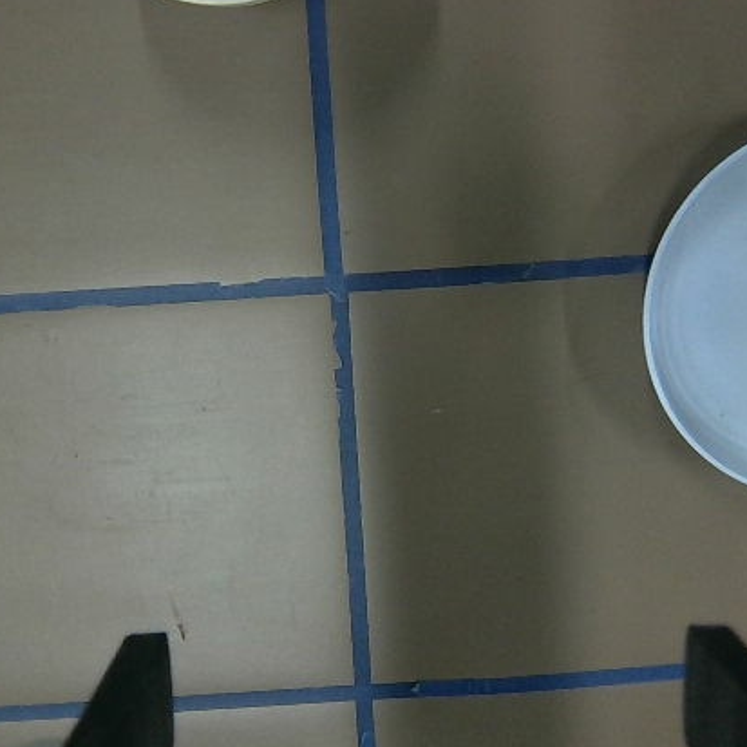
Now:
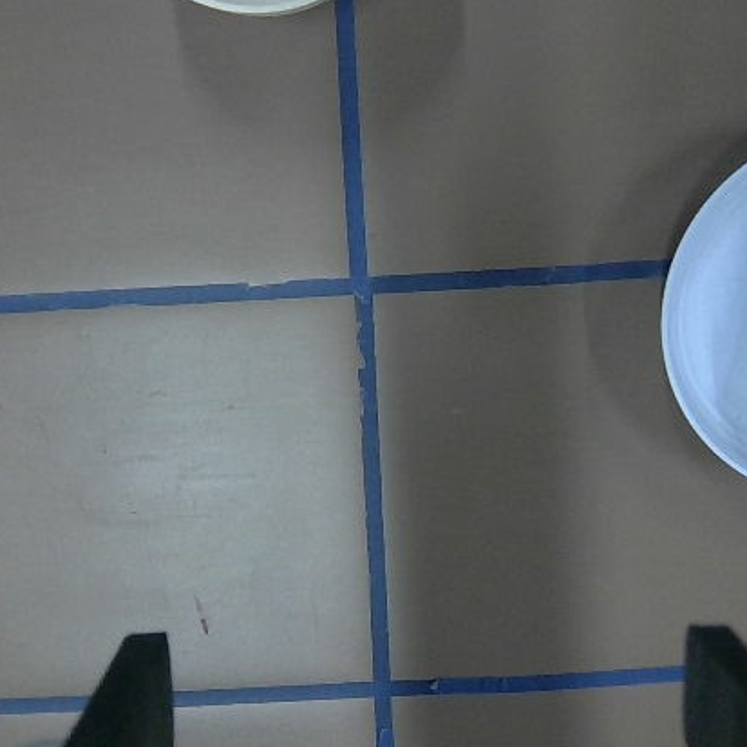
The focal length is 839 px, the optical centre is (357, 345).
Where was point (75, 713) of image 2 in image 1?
[58, 718]
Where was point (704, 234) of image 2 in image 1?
[687, 228]
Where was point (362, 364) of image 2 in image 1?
[339, 364]
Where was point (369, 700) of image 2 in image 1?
[351, 704]
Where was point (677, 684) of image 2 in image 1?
[666, 684]
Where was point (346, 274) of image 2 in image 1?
[320, 272]
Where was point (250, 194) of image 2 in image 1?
[221, 191]
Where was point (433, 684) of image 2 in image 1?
[415, 686]
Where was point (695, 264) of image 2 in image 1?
[678, 260]
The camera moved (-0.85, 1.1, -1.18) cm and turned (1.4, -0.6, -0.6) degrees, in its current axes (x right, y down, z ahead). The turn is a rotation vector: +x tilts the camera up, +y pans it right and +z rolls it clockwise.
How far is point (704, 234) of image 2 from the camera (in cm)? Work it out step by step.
In image 1: (687, 228)
Lens distortion: small
Corrected for the turn = (687, 228) rotated by (-1.4, 0.6, 0.6) degrees = (697, 252)
Disparity in y = 252 - 234 = 18 px
Pixels from centre = 252 - 345 = -93 px
Depth = (focal length * move down - pixels from centre * move ahead) / disparity = (839 * 1.1 - (-93) * (-1.18)) / 18 = (922.9 - 109.74) / 18 = 813.16 / 18 = 45.2 cm
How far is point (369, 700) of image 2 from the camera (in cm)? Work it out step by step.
In image 1: (351, 704)
Lens distortion: small
Corrected for the turn = (351, 704) rotated by (-1.4, 0.6, 0.6) degrees = (356, 728)
Disparity in y = 728 - 700 = 28 px
Pixels from centre = 728 - 345 = 383 px
Depth = (focal length * move down - pixels from centre * move ahead) / disparity = (839 * 1.1 - 383 * (-1.18)) / 28 = (922.9 - (-451.94)) / 28 = 1374.84 / 28 = 49.1 cm
